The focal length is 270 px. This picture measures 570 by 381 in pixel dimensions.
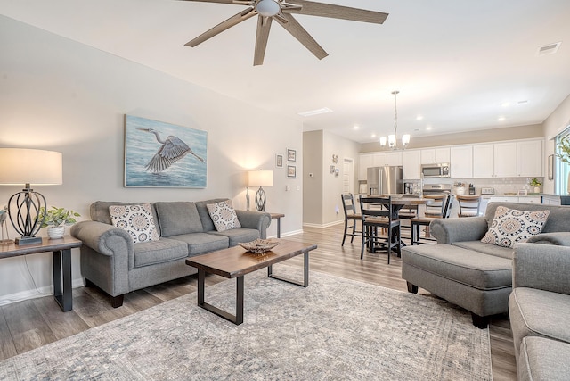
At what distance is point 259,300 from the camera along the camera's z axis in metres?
2.46

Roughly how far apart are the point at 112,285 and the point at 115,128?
71.8 inches

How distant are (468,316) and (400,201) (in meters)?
1.99

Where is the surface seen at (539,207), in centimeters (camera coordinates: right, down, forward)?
(237, 16, 250)

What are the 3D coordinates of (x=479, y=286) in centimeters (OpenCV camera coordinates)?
(139, 69, 193)

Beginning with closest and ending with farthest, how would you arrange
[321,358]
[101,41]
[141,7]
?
[321,358] → [141,7] → [101,41]

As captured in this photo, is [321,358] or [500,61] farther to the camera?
[500,61]

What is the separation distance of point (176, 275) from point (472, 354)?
8.37 ft

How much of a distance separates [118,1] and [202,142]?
6.63 ft

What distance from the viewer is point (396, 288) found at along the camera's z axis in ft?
9.02

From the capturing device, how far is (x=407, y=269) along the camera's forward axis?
2582 millimetres

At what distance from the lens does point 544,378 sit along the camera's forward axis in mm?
842

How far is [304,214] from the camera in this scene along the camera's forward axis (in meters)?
7.40

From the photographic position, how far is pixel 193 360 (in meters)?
1.61

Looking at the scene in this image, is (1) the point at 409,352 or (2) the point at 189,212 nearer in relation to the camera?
(1) the point at 409,352

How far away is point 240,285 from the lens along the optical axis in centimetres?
204

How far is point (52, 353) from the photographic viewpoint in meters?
1.67

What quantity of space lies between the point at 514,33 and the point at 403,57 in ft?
3.32

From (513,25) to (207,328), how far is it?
3.77 m

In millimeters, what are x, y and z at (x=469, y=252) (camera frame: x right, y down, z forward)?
(1617, 546, 2355)

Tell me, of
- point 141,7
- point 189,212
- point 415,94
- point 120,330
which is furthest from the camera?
point 415,94

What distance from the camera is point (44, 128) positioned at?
2.65m

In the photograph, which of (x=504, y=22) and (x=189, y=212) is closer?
(x=504, y=22)
